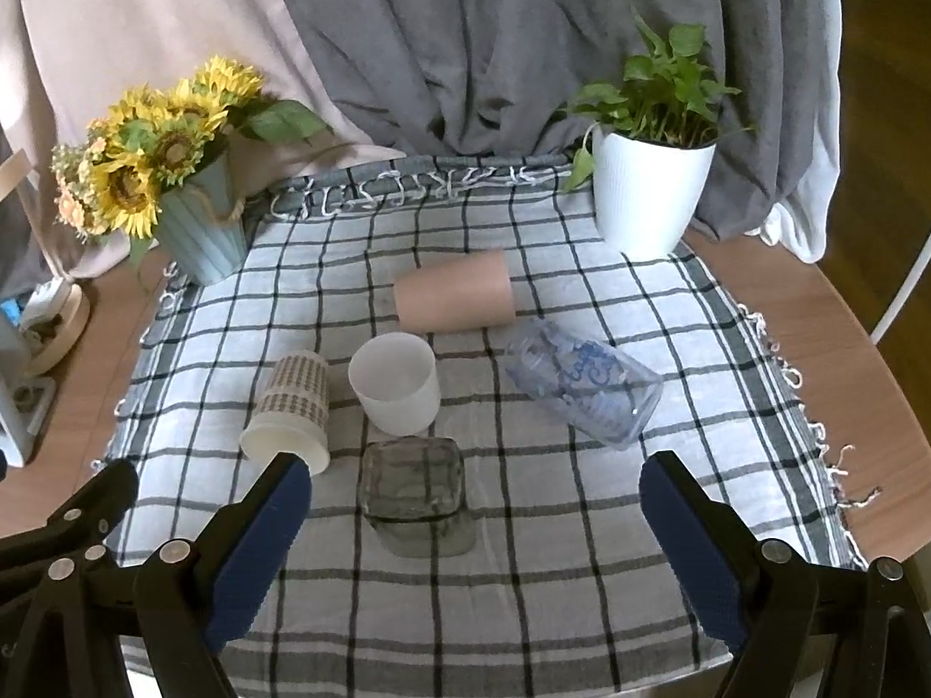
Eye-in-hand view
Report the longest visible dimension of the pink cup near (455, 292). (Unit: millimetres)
107mm
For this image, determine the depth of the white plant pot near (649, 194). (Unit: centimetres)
43.8cm
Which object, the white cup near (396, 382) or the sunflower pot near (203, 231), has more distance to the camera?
the sunflower pot
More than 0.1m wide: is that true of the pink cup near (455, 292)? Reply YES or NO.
NO
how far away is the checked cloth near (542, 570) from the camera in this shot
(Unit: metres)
0.288m
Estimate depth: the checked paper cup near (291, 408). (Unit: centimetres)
32.1cm
